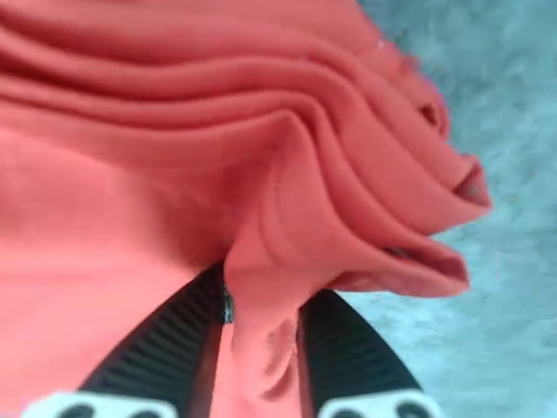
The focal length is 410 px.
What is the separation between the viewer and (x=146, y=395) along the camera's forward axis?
79mm

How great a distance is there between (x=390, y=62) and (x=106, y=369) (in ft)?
0.290

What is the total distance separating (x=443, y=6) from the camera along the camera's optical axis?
0.288ft

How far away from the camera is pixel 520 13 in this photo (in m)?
0.089

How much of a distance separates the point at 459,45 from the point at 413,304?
95 millimetres

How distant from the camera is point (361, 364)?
0.089 m

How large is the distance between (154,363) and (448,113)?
9.0 cm

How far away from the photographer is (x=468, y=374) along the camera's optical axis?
186mm

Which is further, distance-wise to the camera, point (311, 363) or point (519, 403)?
point (519, 403)

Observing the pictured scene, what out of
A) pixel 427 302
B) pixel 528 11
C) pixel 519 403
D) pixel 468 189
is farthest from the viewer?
pixel 519 403

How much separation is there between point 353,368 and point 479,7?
82mm

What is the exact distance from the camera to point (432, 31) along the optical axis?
0.091 meters

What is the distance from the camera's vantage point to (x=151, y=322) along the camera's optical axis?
0.099 meters

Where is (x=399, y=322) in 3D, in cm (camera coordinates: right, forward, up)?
(4.7, 16.0, -4.4)

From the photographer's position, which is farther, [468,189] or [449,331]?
[449,331]

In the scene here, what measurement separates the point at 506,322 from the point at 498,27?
0.119m

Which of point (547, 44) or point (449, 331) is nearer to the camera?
point (547, 44)

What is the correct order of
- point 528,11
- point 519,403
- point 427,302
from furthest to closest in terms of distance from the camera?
point 519,403
point 427,302
point 528,11

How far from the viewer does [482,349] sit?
6.83 inches

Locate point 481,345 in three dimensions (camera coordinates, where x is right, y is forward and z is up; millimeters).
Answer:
(85, 172, -57)

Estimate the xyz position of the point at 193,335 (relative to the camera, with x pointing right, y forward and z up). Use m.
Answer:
(-0.021, 0.099, -0.030)

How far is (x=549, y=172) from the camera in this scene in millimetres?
116
